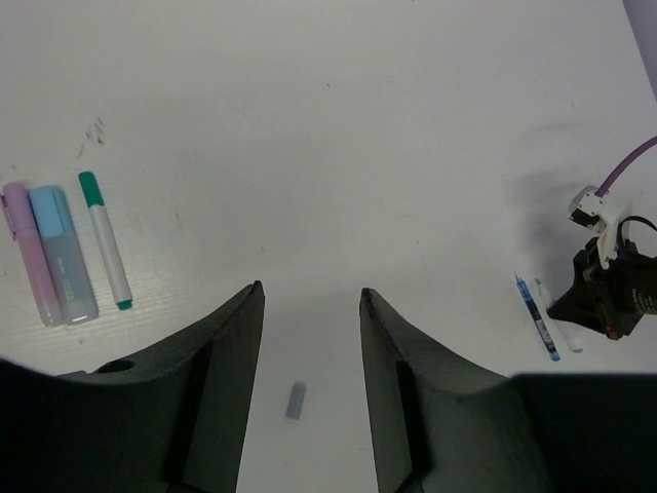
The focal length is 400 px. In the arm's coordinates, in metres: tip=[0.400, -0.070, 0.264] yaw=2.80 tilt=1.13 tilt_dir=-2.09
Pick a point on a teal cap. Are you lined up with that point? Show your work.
Teal cap: at (87, 179)
Going straight down, the gripper lands at: (229, 321)
Gap right in the image ≈ -0.133 m
Gap up in the image ≈ 0.120 m
Image right, in the arm's axes = (cos(yaw), sin(yaw)) = (cos(2.80), sin(2.80)) = (-0.942, 0.335)
Image up, in the arm's axes = (-sin(yaw), cos(yaw)) = (-0.335, -0.942)
Move = gap right × image right + gap up × image up = -0.133 × (-0.942, 0.335) + 0.120 × (-0.335, -0.942) = (0.085, -0.158) m
New position = tip + move = (0.400, -0.070) + (0.085, -0.158) = (0.485, -0.228) m
Length of the move = √(0.085² + (-0.158)²) = 0.179 m
Lined up (within 0.02 m)? 0.179 ≥ 0.02, so no
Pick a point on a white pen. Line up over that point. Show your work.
White pen: at (104, 231)
Going straight down, the gripper lands at: (229, 321)
Gap right in the image ≈ -0.114 m
Gap up in the image ≈ 0.074 m
Image right, in the arm's axes = (cos(yaw), sin(yaw)) = (cos(2.80), sin(2.80)) = (-0.942, 0.335)
Image up, in the arm's axes = (-sin(yaw), cos(yaw)) = (-0.335, -0.942)
Move = gap right × image right + gap up × image up = -0.114 × (-0.942, 0.335) + 0.074 × (-0.335, -0.942) = (0.083, -0.108) m
New position = tip + move = (0.400, -0.070) + (0.083, -0.108) = (0.483, -0.178) m
Length of the move = √(0.083² + (-0.108)²) = 0.136 m
Lined up before moving (within 0.02 m)? 0.136 ≥ 0.02, so no
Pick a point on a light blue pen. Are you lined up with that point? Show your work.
Light blue pen: at (520, 282)
Going straight down, the gripper lands at: (229, 321)
Gap right in the image ≈ 0.359 m
Gap up in the image ≈ 0.058 m
Image right, in the arm's axes = (cos(yaw), sin(yaw)) = (cos(2.80), sin(2.80)) = (-0.942, 0.335)
Image up, in the arm's axes = (-sin(yaw), cos(yaw)) = (-0.335, -0.942)
Move = gap right × image right + gap up × image up = 0.359 × (-0.942, 0.335) + 0.058 × (-0.335, -0.942) = (-0.358, 0.066) m
New position = tip + move = (0.400, -0.070) + (-0.358, 0.066) = (0.042, -0.004) m
Length of the move = √((-0.358)² + 0.066²) = 0.364 m
Lined up (within 0.02 m)? 0.364 ≥ 0.02, so no
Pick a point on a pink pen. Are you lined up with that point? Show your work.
Pink pen: at (16, 207)
Going straight down, the gripper lands at: (229, 321)
Gap right in the image ≈ -0.175 m
Gap up in the image ≈ 0.083 m
Image right, in the arm's axes = (cos(yaw), sin(yaw)) = (cos(2.80), sin(2.80)) = (-0.942, 0.335)
Image up, in the arm's axes = (-sin(yaw), cos(yaw)) = (-0.335, -0.942)
Move = gap right × image right + gap up × image up = -0.175 × (-0.942, 0.335) + 0.083 × (-0.335, -0.942) = (0.137, -0.137) m
New position = tip + move = (0.400, -0.070) + (0.137, -0.137) = (0.537, -0.207) m
Length of the move = √(0.137² + (-0.137)²) = 0.194 m
Lined up (within 0.02 m)? 0.194 ≥ 0.02, so no
